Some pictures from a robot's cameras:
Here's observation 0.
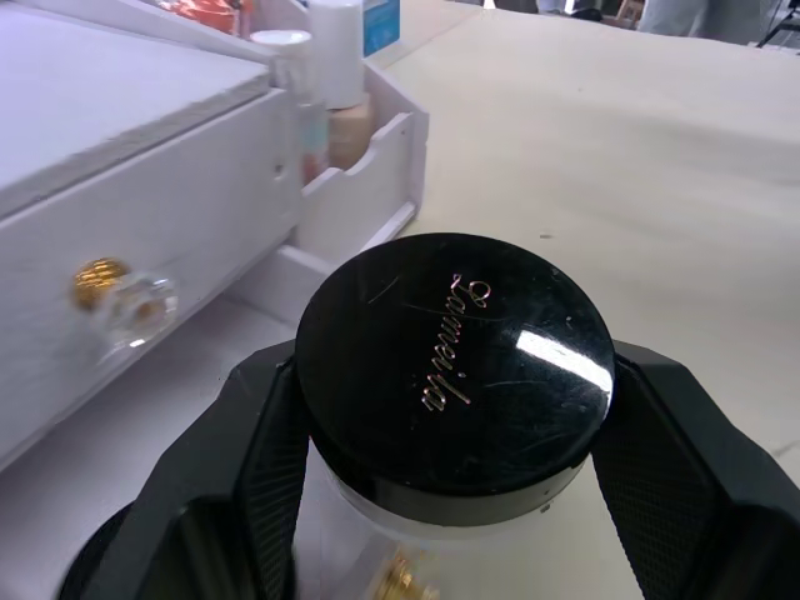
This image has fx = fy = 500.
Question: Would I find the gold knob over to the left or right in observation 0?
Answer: Left.

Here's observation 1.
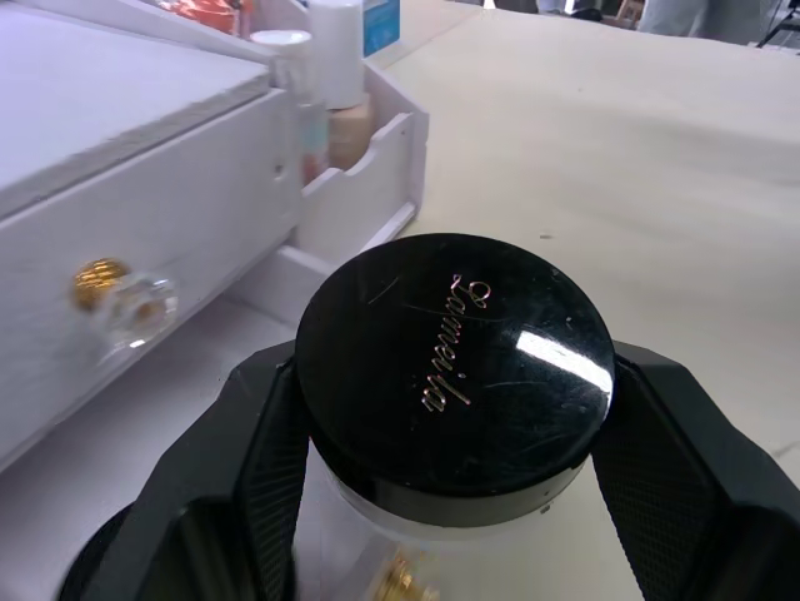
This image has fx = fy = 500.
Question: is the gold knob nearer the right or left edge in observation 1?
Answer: Left.

